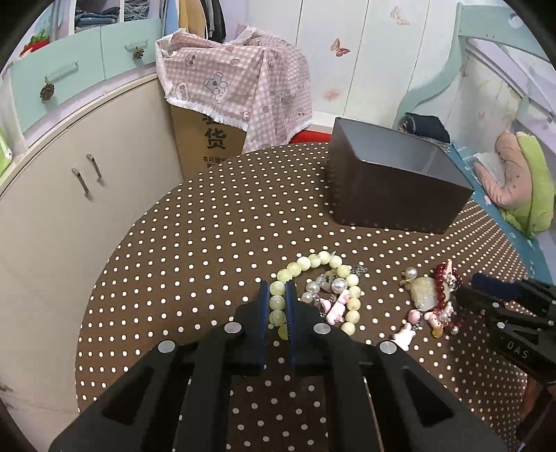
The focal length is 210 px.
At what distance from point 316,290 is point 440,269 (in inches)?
4.97

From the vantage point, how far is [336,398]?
0.045m

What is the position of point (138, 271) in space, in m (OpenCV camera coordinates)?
(-0.114, 0.031, 0.146)

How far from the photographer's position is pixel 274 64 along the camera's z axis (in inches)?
24.28

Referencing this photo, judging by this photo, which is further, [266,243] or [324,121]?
[324,121]

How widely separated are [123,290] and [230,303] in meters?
0.090

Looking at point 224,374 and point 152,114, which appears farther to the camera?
point 152,114

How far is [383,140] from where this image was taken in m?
0.212

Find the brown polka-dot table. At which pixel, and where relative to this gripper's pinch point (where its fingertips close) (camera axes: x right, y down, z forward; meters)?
(208, 236), offset (-0.059, -0.032, 0.044)

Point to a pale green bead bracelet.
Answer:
(326, 261)

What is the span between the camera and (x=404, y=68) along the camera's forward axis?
92.7 cm

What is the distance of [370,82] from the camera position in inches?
42.98

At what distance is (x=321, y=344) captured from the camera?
2.87 inches

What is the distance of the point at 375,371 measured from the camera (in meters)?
0.059

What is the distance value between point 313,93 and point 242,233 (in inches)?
57.37

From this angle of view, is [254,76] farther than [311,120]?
No

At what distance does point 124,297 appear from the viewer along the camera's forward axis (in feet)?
0.426

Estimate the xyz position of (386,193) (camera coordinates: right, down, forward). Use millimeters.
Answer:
(90, -33, 161)

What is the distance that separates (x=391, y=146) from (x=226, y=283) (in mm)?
232
